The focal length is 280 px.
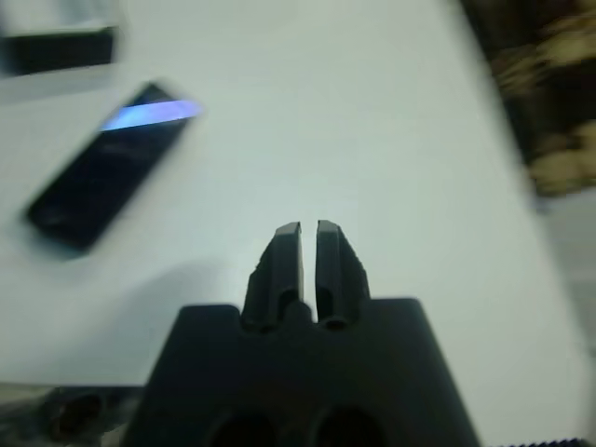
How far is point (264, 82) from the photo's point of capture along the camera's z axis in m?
0.190

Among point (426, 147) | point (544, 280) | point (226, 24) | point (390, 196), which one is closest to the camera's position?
point (226, 24)

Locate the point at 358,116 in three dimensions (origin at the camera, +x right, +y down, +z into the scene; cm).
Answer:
(4.5, -10.7, 24.1)

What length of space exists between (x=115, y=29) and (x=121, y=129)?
0.166ft

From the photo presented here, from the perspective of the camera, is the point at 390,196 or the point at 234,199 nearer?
the point at 234,199

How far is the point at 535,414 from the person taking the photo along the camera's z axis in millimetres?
319

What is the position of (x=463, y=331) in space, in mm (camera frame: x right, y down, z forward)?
(151, 89, 268)

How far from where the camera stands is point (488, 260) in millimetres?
325

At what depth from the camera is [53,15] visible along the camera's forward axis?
11.0 centimetres

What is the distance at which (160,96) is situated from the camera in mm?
133

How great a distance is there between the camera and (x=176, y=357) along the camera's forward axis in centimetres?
5.3

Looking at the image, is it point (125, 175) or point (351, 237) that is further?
point (351, 237)

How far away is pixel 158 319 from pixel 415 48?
14.98 inches

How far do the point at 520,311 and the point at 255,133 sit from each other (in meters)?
0.384

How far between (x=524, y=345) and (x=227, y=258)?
0.385 meters

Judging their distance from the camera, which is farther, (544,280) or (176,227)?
(544,280)

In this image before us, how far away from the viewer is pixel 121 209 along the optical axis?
0.376 ft

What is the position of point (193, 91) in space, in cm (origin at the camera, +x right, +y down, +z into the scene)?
(-6.6, -8.6, 16.1)

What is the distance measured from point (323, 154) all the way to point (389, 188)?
7.4 cm

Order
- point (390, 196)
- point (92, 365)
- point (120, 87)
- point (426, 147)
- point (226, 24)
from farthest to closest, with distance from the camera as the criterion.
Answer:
1. point (426, 147)
2. point (390, 196)
3. point (226, 24)
4. point (120, 87)
5. point (92, 365)

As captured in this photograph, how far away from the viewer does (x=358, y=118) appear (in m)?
0.241

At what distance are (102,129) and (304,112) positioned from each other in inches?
5.21

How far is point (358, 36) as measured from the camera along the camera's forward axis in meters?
0.264
